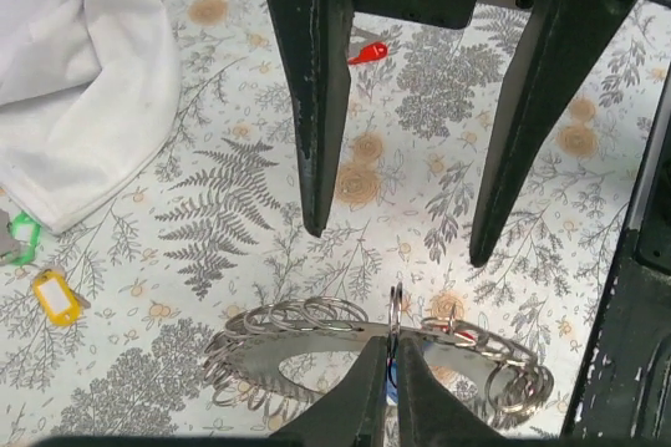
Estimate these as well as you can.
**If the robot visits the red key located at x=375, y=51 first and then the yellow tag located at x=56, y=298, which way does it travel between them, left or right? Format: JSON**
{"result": "left"}

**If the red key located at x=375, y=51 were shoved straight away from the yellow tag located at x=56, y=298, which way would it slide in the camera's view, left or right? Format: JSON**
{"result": "right"}

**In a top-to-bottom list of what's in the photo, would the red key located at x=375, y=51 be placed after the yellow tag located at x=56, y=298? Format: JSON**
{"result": "no"}

